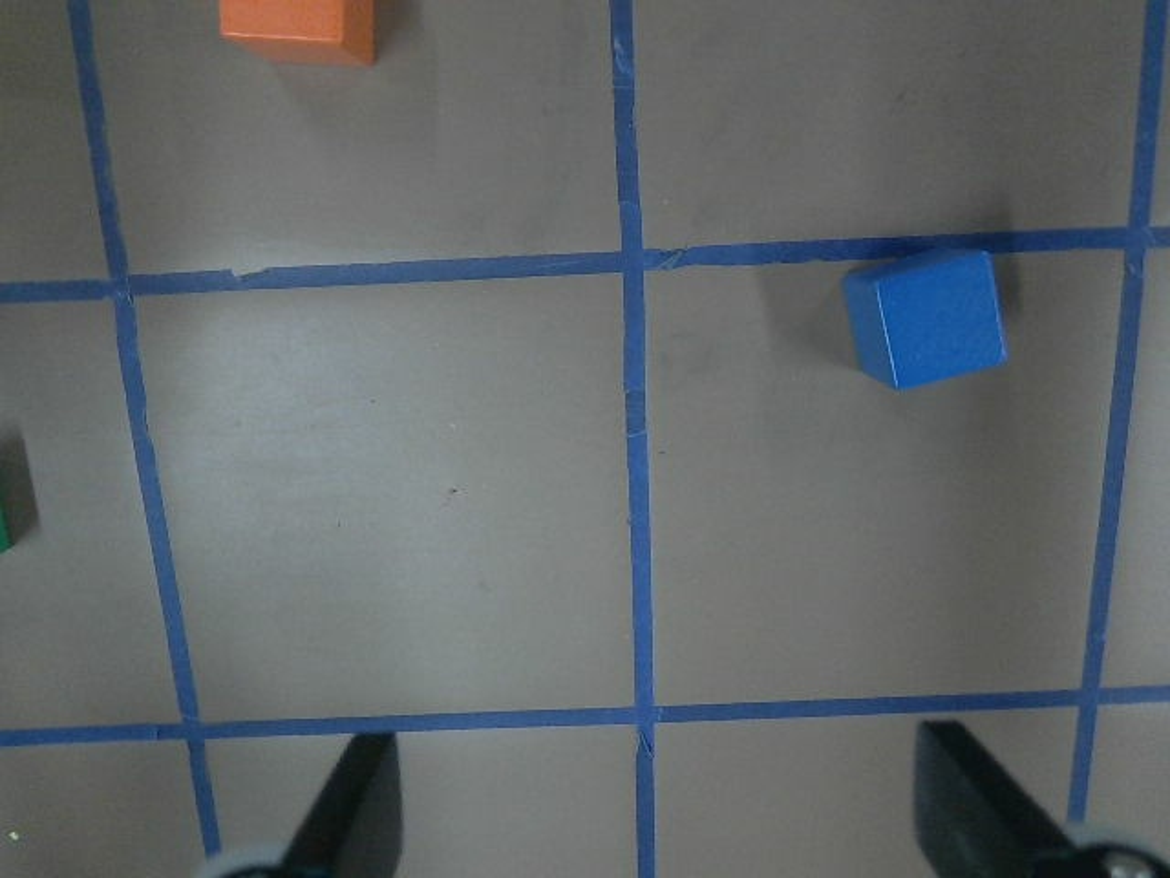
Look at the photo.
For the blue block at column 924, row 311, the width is 61 mm.
